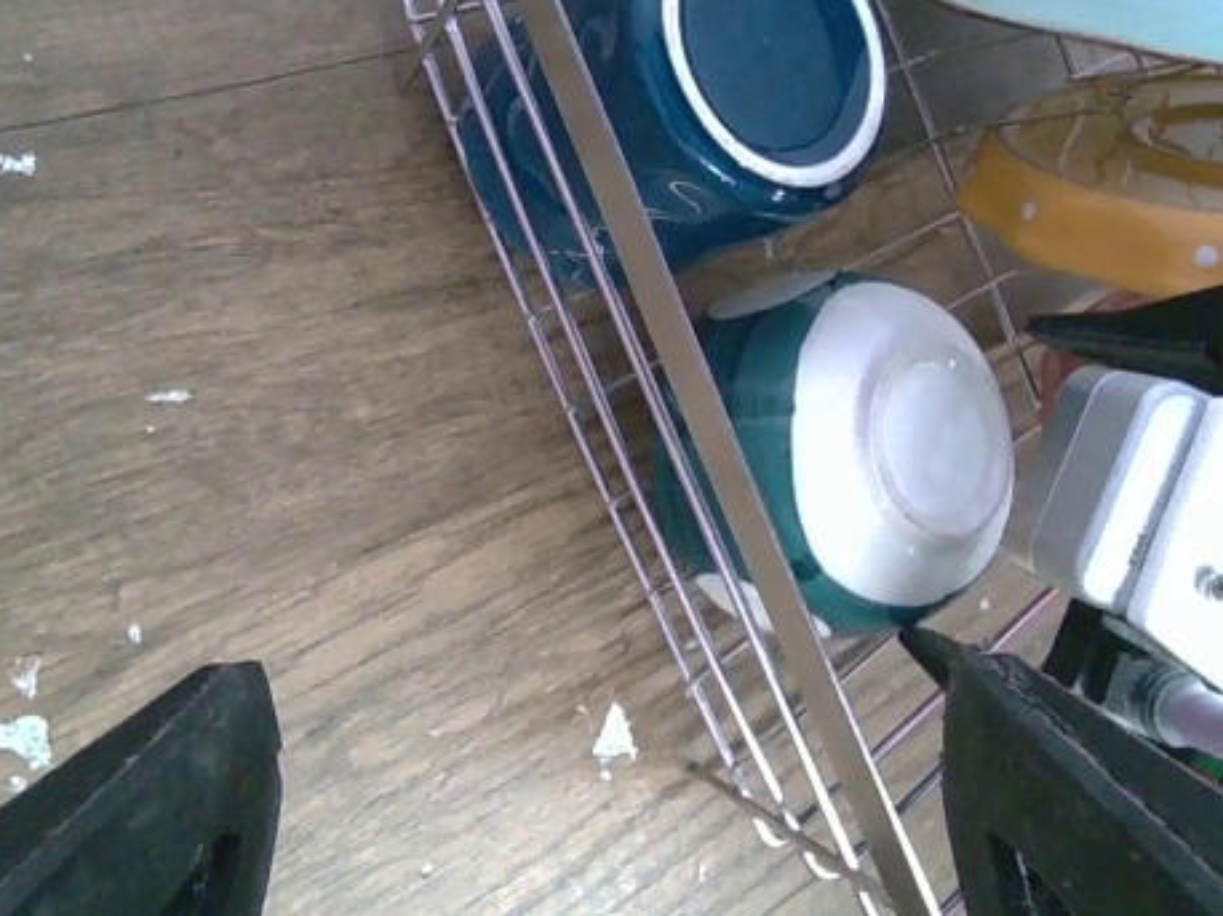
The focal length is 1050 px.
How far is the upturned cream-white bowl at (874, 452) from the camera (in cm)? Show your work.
Physical size: about 9.6 cm
Opposite edges: (814, 275), (941, 601)
Apparent size = sqrt((941 - 814)^2 + (601 - 275)^2) = 350 px
Distance = focal length * physical size / apparent size = 1050 * 9.6 / 350 = 28.8 cm
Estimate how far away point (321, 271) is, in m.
0.299
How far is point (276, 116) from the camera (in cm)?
29.9
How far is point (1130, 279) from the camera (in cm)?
32.1
